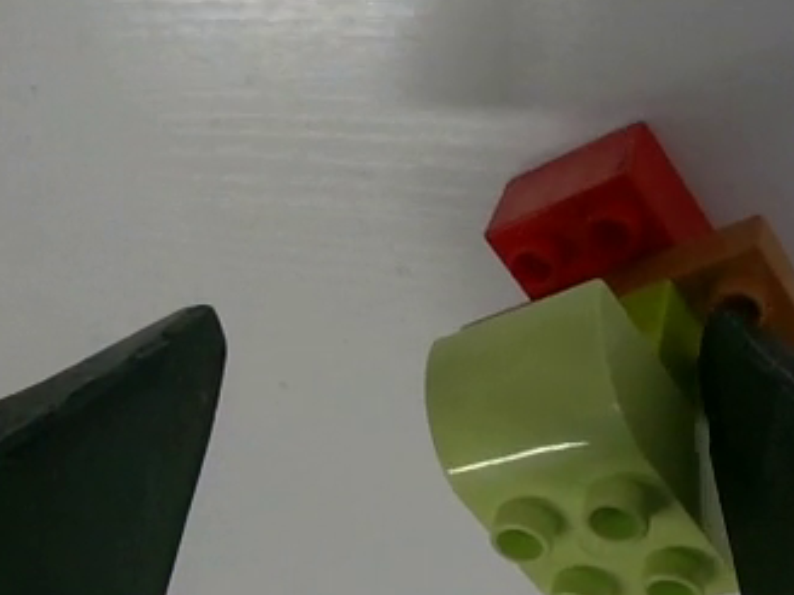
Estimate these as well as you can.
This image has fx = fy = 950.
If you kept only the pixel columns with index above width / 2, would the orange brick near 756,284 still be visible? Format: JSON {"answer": "yes"}
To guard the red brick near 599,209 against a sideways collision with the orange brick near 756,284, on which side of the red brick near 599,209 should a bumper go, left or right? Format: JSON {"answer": "right"}
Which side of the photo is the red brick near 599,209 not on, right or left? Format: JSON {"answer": "left"}
